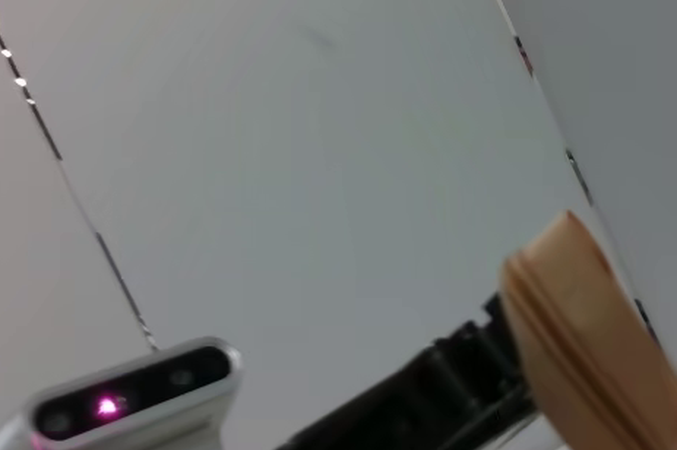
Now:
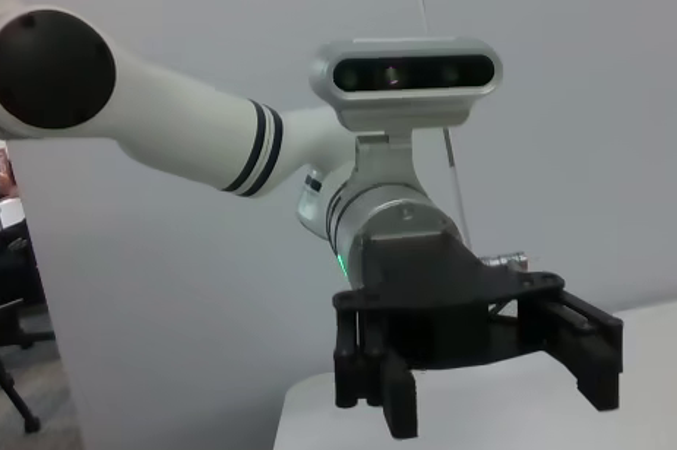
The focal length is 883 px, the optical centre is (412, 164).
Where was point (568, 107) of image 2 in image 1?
[306, 324]
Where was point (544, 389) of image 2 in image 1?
out of view
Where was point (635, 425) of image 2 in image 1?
out of view
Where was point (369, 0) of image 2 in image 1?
[44, 276]
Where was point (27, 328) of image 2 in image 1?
out of view
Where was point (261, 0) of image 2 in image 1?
out of view
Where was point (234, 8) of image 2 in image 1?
out of view
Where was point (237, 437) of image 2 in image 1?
out of view
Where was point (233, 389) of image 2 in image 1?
out of view
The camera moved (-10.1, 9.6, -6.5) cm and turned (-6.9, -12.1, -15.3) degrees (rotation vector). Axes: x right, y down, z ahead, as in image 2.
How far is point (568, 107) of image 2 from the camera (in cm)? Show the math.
Match in image 1: (306, 324)
Lens distortion: small
Corrected for the turn = (306, 324) rotated by (6.9, 12.1, 15.3) degrees = (468, 208)
Parallax in y = 208 - 107 = 101 px
Pixels from centre = 208 - 164 = 44 px
Depth = (focal length * move down - pixels from centre * move ahead) / parallax = (883 * 9.6 - 44 * (-6.5)) / 101 = (8476.8 - (-286)) / 101 = 8762.8 / 101 = 86.8 cm
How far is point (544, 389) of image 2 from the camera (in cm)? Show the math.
Match in image 1: out of view, so can't triangulate
Depth by eye ~ 70.0 cm
